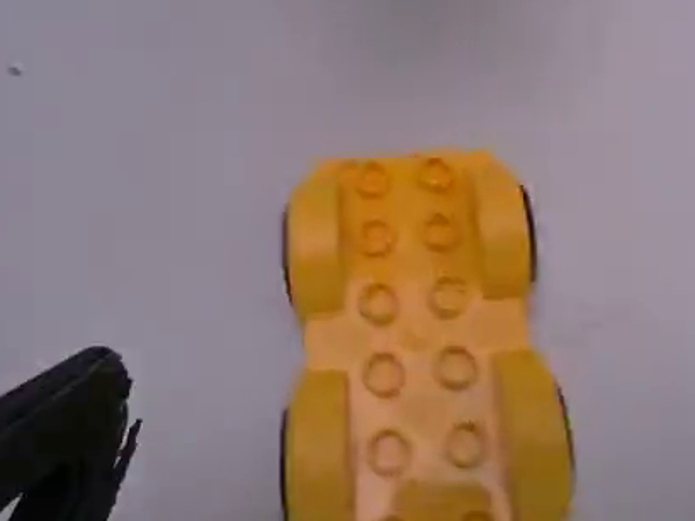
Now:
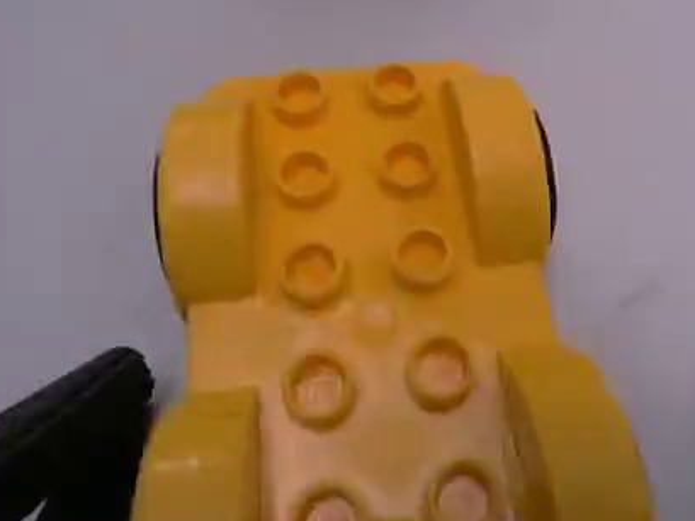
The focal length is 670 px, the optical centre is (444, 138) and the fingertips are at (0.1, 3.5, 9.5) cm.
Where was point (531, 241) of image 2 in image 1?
[516, 285]
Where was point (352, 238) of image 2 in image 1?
[405, 278]
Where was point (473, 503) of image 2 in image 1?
[471, 446]
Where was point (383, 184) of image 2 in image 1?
[424, 243]
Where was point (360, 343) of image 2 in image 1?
[408, 346]
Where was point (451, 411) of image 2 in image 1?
[461, 391]
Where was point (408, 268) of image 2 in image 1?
[439, 300]
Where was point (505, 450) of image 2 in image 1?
[494, 417]
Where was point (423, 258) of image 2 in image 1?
[448, 294]
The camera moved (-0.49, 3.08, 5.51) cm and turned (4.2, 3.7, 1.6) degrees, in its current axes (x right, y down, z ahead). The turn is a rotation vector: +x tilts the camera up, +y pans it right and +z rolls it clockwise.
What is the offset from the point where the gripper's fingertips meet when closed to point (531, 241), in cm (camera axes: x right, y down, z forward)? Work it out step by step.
Same point in image 1: (516, 285)
Lens distortion: small
With the camera's turn undone = (516, 285) rotated by (-4.2, -3.7, -1.6) degrees = (478, 335)
Disparity in y = 335 - 241 = 94 px
Pixels from centre = 335 - 138 = 197 px
Depth = (focal length * move down - pixels from centre * move ahead) / disparity = (670 * 3.08 - 197 * 5.51) / 94 = (2063.6 - 1085.47) / 94 = 978.13 / 94 = 10.4 cm
Right of the camera = (x - centre x) * depth / focal length = (531 - 444) * 10.4 / 670 = 1.4 cm
Down from the camera = (y - centre y) * depth / focal length = (241 - 138) * 10.4 / 670 = 1.6 cm
Offset = (right, down, depth) - fingertips = (1.4, 1.6, 10.4) - (0.1, 3.5, 9.5) = (1.3, -1.9, 0.9) cm
Would the fingertips close on that exact spot? no
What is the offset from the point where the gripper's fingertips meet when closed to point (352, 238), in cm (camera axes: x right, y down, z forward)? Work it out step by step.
Same point in image 1: (405, 278)
Lens distortion: small
With the camera's turn undone = (405, 278) rotated by (-4.2, -3.7, -1.6) degrees = (365, 333)
Disparity in y = 333 - 238 = 95 px
Pixels from centre = 333 - 138 = 195 px
Depth = (focal length * move down - pixels from centre * move ahead) / disparity = (670 * 3.08 - 195 * 5.51) / 95 = (2063.6 - 1074.45) / 95 = 989.15 / 95 = 10.4 cm
Right of the camera = (x - centre x) * depth / focal length = (352 - 444) * 10.4 / 670 = -1.4 cm
Down from the camera = (y - centre y) * depth / focal length = (238 - 138) * 10.4 / 670 = 1.6 cm
Offset = (right, down, depth) - fingertips = (-1.4, 1.6, 10.4) - (0.1, 3.5, 9.5) = (-1.5, -1.9, 0.9) cm
Would the fingertips close on that exact spot? no
